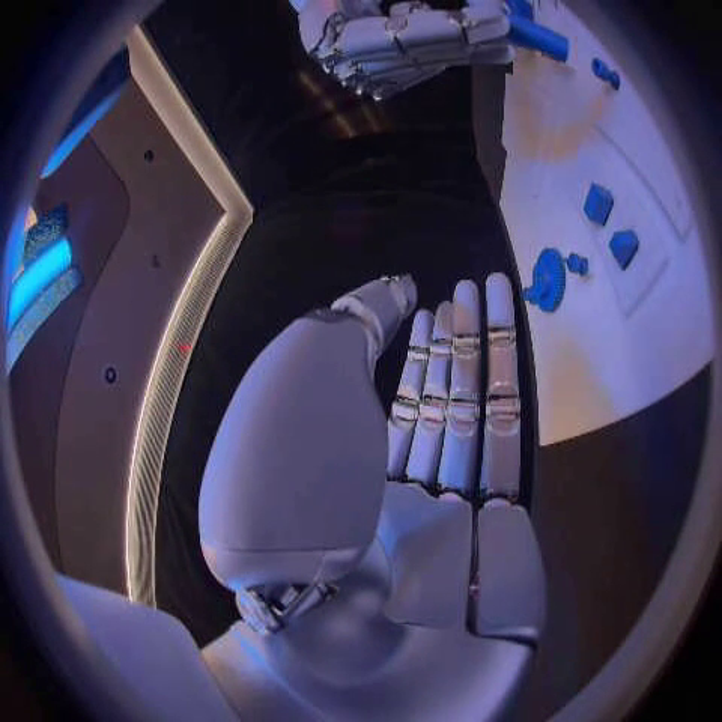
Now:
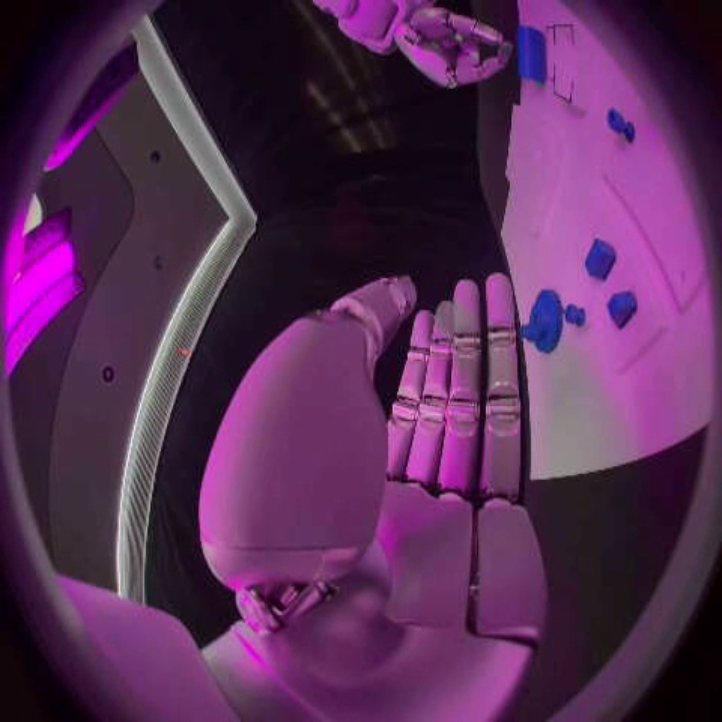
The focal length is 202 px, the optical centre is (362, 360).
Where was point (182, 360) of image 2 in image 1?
[184, 357]
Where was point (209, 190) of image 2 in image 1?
[204, 185]
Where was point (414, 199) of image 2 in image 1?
[411, 180]
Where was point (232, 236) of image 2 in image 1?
[229, 229]
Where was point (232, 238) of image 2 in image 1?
[229, 231]
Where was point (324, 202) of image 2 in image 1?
[320, 189]
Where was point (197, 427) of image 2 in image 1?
[201, 422]
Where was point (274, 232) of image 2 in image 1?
[271, 222]
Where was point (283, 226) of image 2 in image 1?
[280, 216]
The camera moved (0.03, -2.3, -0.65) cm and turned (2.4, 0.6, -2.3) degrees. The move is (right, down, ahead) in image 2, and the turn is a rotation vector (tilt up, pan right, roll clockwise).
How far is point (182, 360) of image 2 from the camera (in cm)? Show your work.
Match in image 1: (184, 357)
Lens distortion: too large to triangulate
Estimated depth: about 108.7 cm
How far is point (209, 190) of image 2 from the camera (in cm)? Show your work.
Match in image 1: (204, 185)
Lens distortion: too large to triangulate
Estimated depth: about 109.5 cm
